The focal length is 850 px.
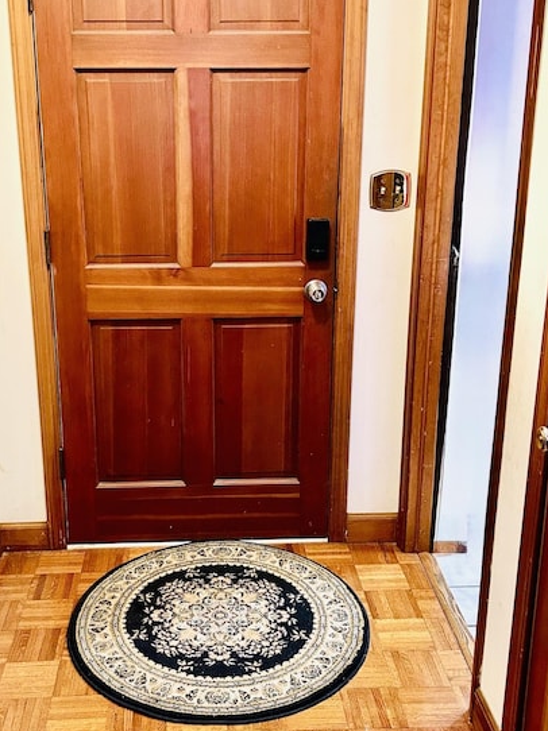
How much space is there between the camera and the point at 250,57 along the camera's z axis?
2.51 meters

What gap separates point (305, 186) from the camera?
2.64 meters

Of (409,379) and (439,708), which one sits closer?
(439,708)

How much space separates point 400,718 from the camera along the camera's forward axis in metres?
2.22

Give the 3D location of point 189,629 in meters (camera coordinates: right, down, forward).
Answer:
(-0.25, 0.77, 2.52)

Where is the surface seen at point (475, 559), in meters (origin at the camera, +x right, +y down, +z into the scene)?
(0.68, 0.65, 2.96)

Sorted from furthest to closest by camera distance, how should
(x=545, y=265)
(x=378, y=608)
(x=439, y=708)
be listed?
(x=378, y=608), (x=439, y=708), (x=545, y=265)

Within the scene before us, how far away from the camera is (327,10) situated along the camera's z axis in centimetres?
249

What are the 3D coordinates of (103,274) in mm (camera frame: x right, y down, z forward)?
(-541, -289, 2678)

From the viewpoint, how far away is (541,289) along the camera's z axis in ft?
5.80

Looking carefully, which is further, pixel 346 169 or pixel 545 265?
pixel 346 169

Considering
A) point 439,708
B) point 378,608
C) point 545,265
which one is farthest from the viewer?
point 378,608

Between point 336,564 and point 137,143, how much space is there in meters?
1.52

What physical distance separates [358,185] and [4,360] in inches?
49.7

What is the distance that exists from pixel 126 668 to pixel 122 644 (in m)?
0.11

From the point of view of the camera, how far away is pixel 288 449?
9.63ft

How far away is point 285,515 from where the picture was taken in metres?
2.99

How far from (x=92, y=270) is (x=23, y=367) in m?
0.40

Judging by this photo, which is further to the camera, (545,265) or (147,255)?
(147,255)

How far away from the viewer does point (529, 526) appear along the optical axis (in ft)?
6.03

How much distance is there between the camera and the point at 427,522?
2.97 meters

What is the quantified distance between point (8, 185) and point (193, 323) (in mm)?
716

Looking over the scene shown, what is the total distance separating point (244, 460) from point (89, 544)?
24.3 inches
